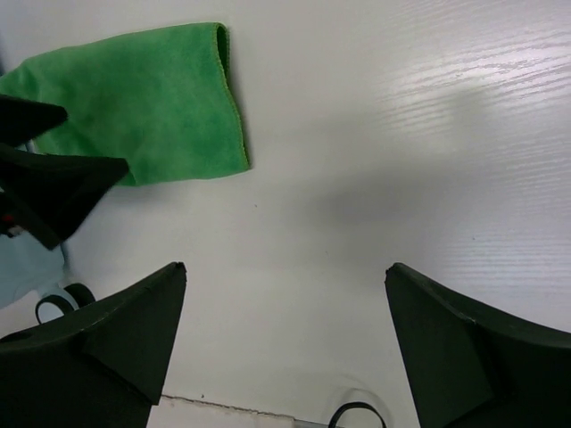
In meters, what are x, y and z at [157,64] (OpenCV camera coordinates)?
(-0.116, -0.133, 0.300)

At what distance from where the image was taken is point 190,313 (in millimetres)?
399

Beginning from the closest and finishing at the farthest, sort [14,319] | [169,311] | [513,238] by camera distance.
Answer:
[169,311] < [513,238] < [14,319]

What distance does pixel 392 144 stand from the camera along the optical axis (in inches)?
10.09

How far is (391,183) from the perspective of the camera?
0.866ft

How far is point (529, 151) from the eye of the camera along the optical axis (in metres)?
0.222

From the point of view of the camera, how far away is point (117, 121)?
1.124 ft

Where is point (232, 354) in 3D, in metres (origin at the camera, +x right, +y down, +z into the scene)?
(-0.066, 0.151, 0.388)

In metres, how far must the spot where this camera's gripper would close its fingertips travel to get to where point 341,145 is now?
0.152

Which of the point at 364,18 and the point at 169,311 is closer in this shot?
the point at 169,311

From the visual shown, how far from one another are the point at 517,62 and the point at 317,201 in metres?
0.164

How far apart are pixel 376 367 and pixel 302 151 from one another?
7.97 inches

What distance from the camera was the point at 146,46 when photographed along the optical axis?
298 millimetres

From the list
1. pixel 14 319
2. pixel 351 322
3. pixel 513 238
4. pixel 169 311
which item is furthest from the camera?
pixel 14 319

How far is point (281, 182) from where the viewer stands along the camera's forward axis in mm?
303

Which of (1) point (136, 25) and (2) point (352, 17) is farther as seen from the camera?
(1) point (136, 25)

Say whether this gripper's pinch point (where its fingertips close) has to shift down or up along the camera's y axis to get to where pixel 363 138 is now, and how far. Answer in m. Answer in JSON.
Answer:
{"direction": "up", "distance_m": 0.082}

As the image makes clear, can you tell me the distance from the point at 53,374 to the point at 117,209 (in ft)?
1.230

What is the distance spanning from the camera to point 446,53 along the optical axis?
0.226 m

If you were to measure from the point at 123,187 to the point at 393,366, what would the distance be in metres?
0.332

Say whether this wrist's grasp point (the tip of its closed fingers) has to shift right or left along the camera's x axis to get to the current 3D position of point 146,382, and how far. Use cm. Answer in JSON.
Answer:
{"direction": "left", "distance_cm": 4.2}

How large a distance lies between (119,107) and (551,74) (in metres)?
0.347

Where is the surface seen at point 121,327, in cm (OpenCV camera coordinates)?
(-4.5, 2.9, 9.1)

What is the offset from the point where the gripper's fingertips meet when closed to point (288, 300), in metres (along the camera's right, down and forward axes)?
(0.000, 0.056, 0.186)

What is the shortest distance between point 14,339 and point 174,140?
0.271m

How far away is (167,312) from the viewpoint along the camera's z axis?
0.125 meters

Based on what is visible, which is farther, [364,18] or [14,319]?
[14,319]
